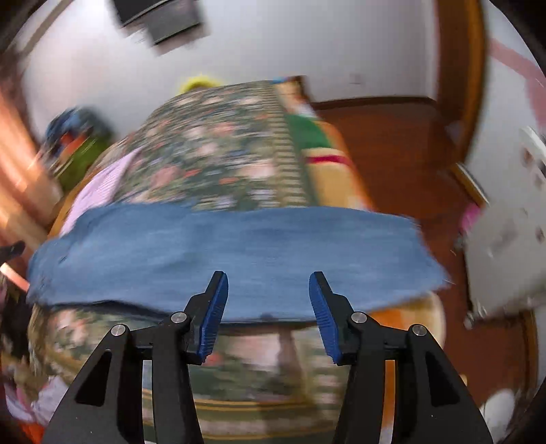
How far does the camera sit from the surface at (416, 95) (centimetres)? 137.2 centimetres
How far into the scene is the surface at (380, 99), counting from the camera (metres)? 1.453 metres
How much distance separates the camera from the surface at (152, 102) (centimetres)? 130.1 centimetres
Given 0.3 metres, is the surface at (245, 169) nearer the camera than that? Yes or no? No
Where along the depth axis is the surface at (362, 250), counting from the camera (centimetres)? 22.3 centimetres
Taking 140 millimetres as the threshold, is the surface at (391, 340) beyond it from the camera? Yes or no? No
